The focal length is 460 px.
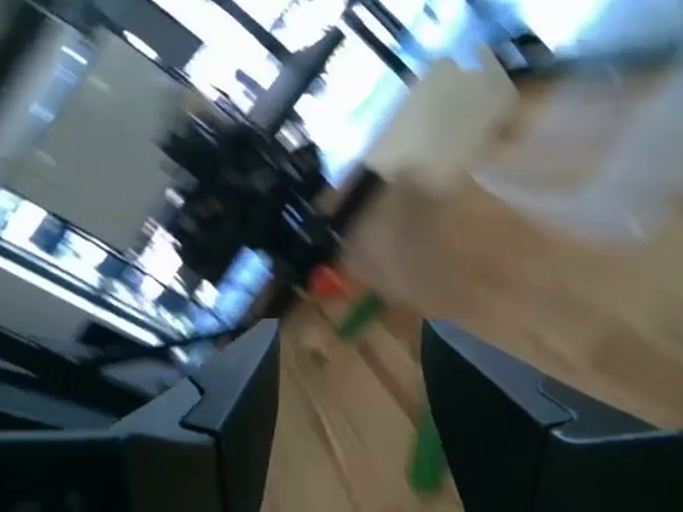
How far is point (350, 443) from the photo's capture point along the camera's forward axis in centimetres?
48.6

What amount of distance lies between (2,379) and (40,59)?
78.37 inches

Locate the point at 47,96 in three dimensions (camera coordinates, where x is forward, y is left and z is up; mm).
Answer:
(2888, 1922, 1049)

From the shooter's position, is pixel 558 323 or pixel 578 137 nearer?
pixel 558 323

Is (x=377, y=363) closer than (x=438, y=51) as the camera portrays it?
Yes

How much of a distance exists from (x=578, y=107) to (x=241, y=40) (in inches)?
84.28

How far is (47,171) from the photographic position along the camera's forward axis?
3056mm

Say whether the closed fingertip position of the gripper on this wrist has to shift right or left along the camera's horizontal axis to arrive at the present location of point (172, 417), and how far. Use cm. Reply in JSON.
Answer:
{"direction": "left", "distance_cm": 2.6}

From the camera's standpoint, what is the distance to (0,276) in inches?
122.51

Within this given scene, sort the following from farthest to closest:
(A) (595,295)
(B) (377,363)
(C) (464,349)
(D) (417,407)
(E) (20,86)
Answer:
(E) (20,86)
(B) (377,363)
(D) (417,407)
(A) (595,295)
(C) (464,349)

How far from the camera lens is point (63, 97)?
9.599 feet

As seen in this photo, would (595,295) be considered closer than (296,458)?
Yes

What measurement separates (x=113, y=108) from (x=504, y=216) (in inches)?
125.69

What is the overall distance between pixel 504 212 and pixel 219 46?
2.180 meters

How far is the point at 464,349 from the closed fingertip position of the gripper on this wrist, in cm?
2.9

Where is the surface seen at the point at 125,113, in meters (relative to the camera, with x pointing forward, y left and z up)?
(3.046, 1.466, 0.973)

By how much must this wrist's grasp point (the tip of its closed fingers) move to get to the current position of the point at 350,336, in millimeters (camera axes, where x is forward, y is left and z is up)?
(486, -8, -84)

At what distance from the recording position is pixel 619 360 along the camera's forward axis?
12.99 inches

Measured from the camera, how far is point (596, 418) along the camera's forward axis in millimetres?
63

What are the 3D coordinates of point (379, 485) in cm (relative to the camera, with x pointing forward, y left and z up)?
(42.6, -3.4, -21.2)

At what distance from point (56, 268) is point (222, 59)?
2.093 m

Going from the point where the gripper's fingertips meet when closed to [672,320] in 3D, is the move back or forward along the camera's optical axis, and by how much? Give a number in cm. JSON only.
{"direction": "forward", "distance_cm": 20.9}

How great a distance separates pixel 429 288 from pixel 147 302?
11.203ft

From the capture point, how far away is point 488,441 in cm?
7.5

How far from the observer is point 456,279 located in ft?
1.658

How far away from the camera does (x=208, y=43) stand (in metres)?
2.261

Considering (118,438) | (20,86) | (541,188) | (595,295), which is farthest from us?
(20,86)
